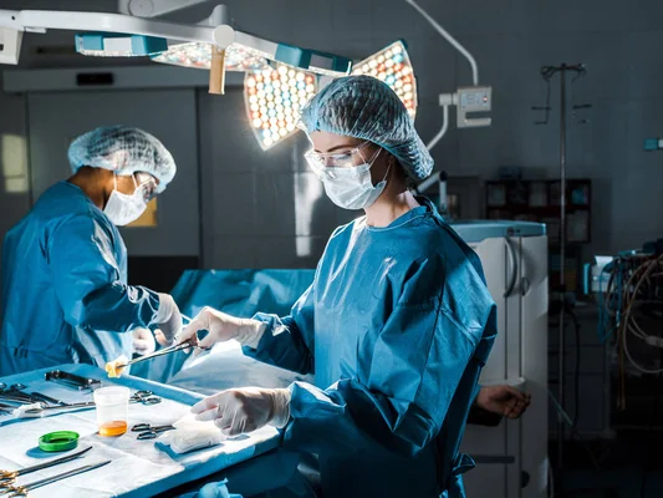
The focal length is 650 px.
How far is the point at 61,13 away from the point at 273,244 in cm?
272

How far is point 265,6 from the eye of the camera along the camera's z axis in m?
4.11

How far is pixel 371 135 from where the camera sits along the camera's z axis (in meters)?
1.42

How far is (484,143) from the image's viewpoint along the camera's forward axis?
4.03 m

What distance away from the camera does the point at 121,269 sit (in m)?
2.28

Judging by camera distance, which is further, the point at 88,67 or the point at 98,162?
the point at 88,67

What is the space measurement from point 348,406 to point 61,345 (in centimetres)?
126

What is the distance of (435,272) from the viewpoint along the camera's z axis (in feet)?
4.22

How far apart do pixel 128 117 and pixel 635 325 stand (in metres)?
3.13

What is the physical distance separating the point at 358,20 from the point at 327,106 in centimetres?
285

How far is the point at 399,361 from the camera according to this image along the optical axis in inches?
47.2

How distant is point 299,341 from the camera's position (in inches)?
67.5

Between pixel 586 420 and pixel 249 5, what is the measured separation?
128 inches

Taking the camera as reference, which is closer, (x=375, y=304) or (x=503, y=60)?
(x=375, y=304)

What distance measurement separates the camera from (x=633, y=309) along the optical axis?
2.96 m

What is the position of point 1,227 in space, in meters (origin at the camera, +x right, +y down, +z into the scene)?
(-2.14, -0.14, 4.27)

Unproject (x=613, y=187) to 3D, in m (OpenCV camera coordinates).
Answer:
(1.73, -0.38, 3.97)

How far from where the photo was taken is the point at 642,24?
3.87 metres

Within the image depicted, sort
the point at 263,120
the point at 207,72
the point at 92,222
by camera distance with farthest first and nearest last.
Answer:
the point at 207,72 → the point at 263,120 → the point at 92,222

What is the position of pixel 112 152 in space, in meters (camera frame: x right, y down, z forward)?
(-0.75, -0.33, 2.24)

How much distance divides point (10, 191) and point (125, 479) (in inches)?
144

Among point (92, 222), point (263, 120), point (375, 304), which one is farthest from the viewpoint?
point (263, 120)

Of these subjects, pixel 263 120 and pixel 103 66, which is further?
pixel 103 66
